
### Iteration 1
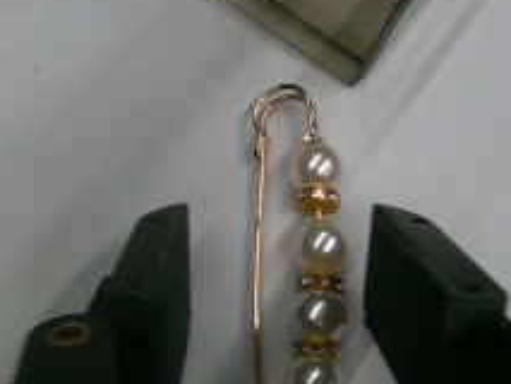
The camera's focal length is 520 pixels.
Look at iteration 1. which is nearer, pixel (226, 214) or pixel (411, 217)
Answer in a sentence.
Pixel (411, 217) is the nearer one.

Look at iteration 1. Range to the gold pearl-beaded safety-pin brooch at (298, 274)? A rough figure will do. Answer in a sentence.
The camera is 0.12 m from the gold pearl-beaded safety-pin brooch at (298, 274).


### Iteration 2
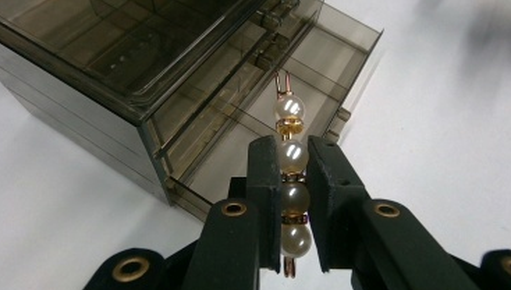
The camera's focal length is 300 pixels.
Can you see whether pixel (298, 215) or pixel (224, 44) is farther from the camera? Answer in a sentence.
That's pixel (224, 44).

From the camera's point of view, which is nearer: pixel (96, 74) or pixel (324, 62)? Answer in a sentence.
Pixel (96, 74) is in front.

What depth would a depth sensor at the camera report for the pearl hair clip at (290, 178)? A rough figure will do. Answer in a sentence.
The depth is 0.10 m.

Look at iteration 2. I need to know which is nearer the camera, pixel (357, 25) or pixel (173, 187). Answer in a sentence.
Pretty sure it's pixel (173, 187).


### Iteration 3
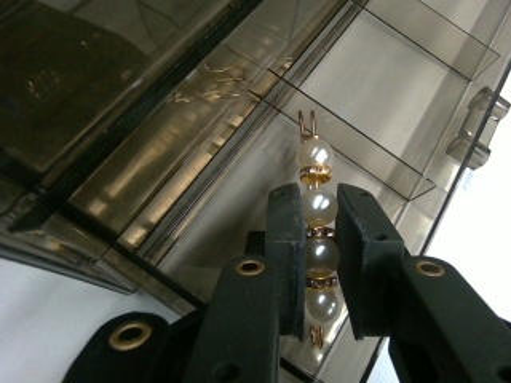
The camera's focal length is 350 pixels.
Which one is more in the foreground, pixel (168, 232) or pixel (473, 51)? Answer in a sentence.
Pixel (168, 232) is in front.

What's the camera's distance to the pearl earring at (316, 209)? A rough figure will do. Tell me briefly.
Approximately 0.10 m.

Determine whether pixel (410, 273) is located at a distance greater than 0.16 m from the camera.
No

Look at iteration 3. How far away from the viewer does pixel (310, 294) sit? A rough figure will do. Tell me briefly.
About 0.09 m from the camera.

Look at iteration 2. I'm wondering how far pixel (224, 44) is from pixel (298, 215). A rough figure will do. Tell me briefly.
approx 0.10 m

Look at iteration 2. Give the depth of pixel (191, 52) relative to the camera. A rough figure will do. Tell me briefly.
Around 0.14 m.

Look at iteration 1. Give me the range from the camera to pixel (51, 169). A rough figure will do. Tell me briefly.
0.12 m or so.

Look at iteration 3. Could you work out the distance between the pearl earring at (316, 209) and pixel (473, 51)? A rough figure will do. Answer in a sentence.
My estimate is 0.13 m.

